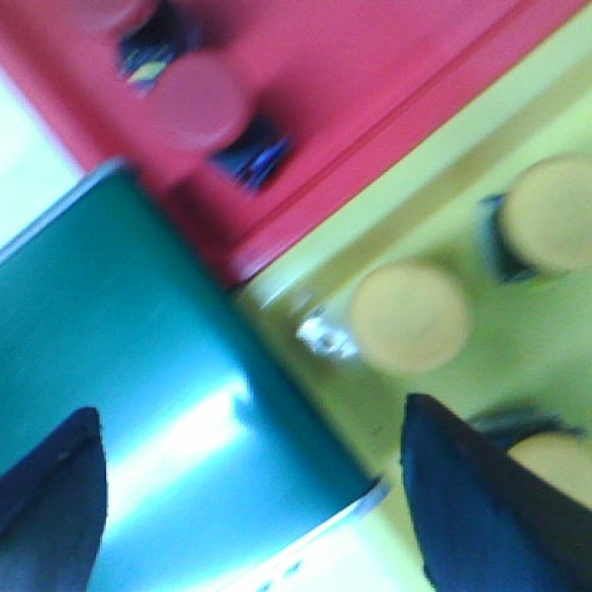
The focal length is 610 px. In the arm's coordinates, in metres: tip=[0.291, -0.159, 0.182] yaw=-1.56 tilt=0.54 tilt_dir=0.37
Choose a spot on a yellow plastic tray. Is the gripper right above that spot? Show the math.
Yellow plastic tray: at (555, 344)
Going straight down, the gripper lands at: (320, 409)
Gap right in the picture ≈ 0.093 m
Gap up in the picture ≈ 0.023 m
Picture right, in the arm's axes = (cos(yaw), sin(yaw)) = (cos(-1.56), sin(-1.56)) = (0.011, -1.000)
Picture up, in the arm's axes = (-sin(yaw), cos(yaw)) = (1.000, 0.011)
Move = gap right × picture right + gap up × picture up = 0.093 × (0.011, -1.000) + 0.023 × (1.000, 0.011) = (0.024, -0.093) m
New position = tip + move = (0.291, -0.159) + (0.024, -0.093) = (0.315, -0.252) m
Length of the move = √(0.024² + (-0.093)²) = 0.096 m
Lined up (within 0.02 m)? 0.096 ≥ 0.02, so no
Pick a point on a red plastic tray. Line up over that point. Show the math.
Red plastic tray: at (355, 79)
Going straight down, the gripper lands at: (320, 409)
Gap right in the picture ≈ 0.017 m
Gap up in the picture ≈ 0.147 m
Picture right, in the arm's axes = (cos(yaw), sin(yaw)) = (cos(-1.56), sin(-1.56)) = (0.011, -1.000)
Picture up, in the arm's axes = (-sin(yaw), cos(yaw)) = (1.000, 0.011)
Move = gap right × picture right + gap up × picture up = 0.017 × (0.011, -1.000) + 0.147 × (1.000, 0.011) = (0.147, -0.015) m
New position = tip + move = (0.291, -0.159) + (0.147, -0.015) = (0.438, -0.174) m
Length of the move = √(0.147² + (-0.015)²) = 0.148 m
Already lined up (within 0.02 m)? 0.148 ≥ 0.02, so no
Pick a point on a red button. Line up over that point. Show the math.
Red button: at (202, 105)
Going straight down, the gripper lands at: (320, 409)
Gap right in the picture ≈ -0.035 m
Gap up in the picture ≈ 0.108 m
Picture right, in the arm's axes = (cos(yaw), sin(yaw)) = (cos(-1.56), sin(-1.56)) = (0.011, -1.000)
Picture up, in the arm's axes = (-sin(yaw), cos(yaw)) = (1.000, 0.011)
Move = gap right × picture right + gap up × picture up = -0.035 × (0.011, -1.000) + 0.108 × (1.000, 0.011) = (0.108, 0.036) m
New position = tip + move = (0.291, -0.159) + (0.108, 0.036) = (0.399, -0.123) m
Length of the move = √(0.108² + 0.036²) = 0.114 m
Already lined up (within 0.02 m)? 0.114 ≥ 0.02, so no
